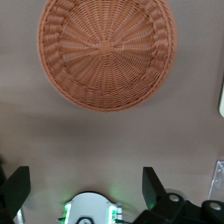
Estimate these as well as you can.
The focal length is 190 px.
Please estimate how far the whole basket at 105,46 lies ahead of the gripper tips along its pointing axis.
30.2 cm.

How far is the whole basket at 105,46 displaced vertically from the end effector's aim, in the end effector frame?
Up by 14.5 cm.

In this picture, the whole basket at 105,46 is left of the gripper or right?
Right.

